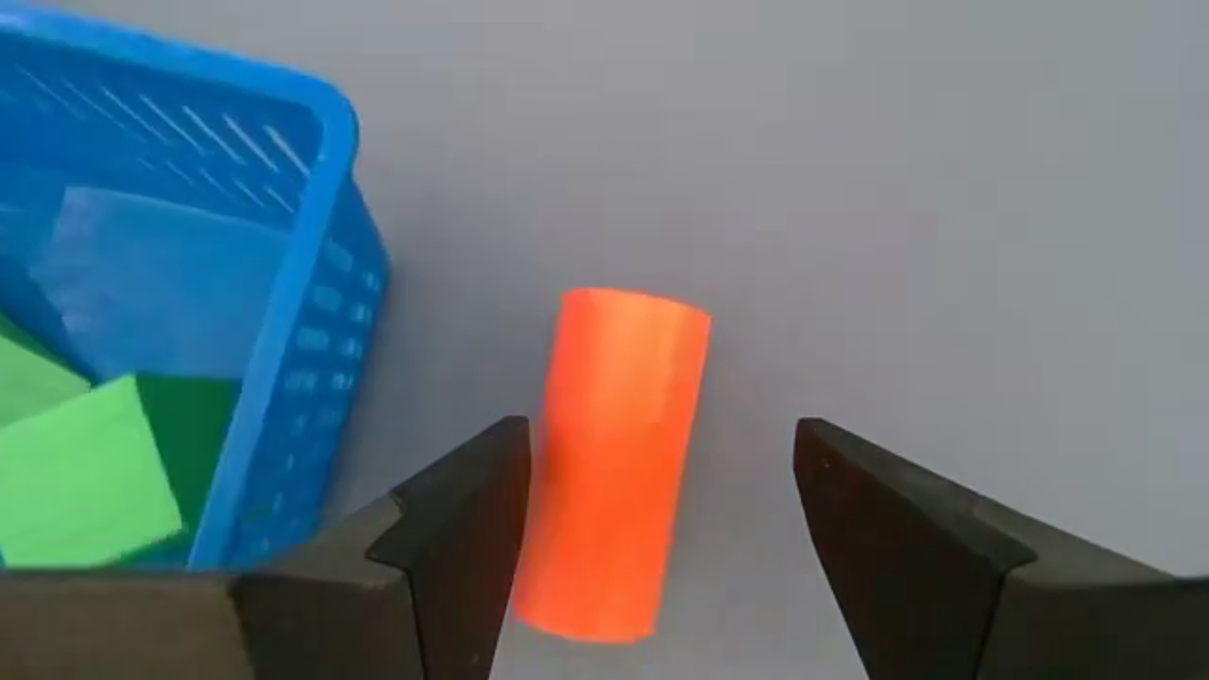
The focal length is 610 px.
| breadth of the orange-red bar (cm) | 2.5 |
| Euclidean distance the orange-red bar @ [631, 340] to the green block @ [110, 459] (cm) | 9.1 |
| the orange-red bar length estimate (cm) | 6.1 |
